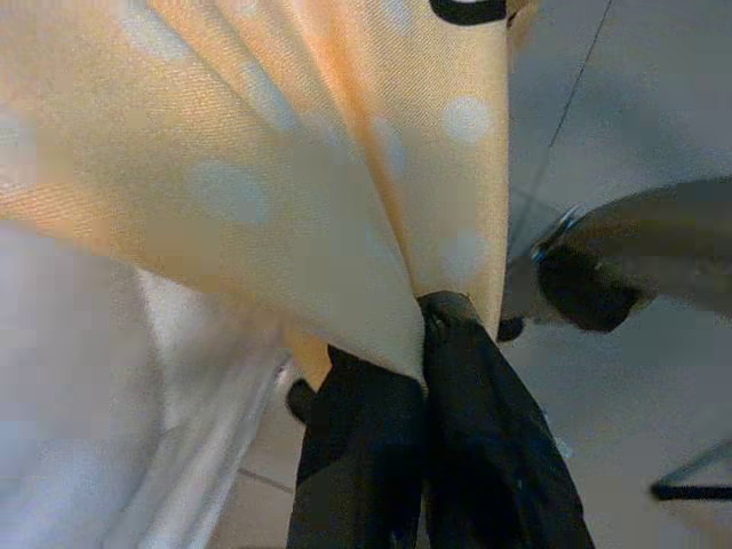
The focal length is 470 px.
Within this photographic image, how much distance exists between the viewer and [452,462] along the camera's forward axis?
0.060 metres

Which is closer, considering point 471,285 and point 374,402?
point 374,402

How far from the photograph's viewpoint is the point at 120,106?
5.9cm

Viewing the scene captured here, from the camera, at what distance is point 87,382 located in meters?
0.107

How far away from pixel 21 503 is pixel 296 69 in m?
0.108

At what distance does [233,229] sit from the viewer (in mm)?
62

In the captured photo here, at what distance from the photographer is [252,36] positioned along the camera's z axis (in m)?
0.075

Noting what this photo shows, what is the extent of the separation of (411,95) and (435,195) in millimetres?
19

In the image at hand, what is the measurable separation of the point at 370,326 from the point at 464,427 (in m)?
0.020

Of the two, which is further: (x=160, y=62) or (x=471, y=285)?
(x=471, y=285)

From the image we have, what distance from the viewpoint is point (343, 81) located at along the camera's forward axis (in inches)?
3.33

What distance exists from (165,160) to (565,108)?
0.751 m

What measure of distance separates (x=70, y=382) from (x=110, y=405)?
1.5 cm

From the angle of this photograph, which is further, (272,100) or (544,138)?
(544,138)

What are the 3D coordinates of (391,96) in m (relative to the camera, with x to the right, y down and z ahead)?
(0.004, -0.033, 0.087)

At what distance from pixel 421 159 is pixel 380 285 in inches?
1.14

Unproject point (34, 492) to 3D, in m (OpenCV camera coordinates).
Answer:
(-0.074, 0.048, 0.103)

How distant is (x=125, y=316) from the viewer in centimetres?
10.5

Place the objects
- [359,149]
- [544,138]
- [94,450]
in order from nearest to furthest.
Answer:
[359,149] → [94,450] → [544,138]

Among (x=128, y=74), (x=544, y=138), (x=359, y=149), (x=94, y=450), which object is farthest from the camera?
(x=544, y=138)

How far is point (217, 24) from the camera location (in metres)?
0.071

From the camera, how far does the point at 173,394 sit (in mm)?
132

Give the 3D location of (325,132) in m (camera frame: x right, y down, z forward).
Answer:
(-0.008, -0.025, 0.080)
